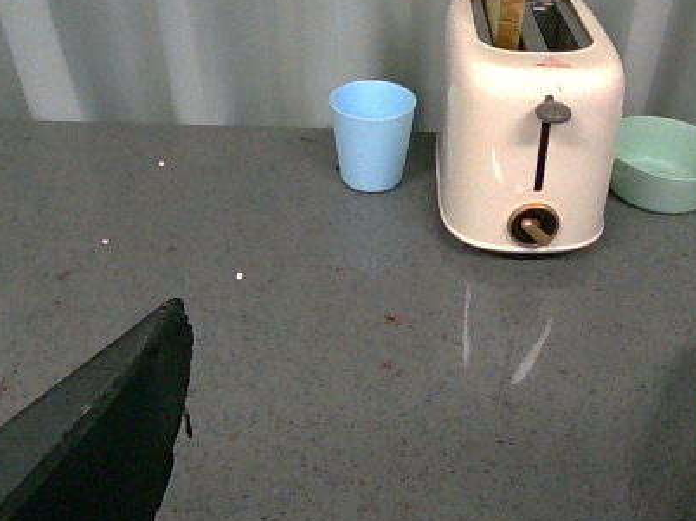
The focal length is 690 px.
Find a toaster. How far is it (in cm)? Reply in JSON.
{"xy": [525, 147], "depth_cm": 49.5}
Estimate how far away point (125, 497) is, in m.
0.080
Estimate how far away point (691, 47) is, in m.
0.728
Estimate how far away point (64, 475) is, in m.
0.068
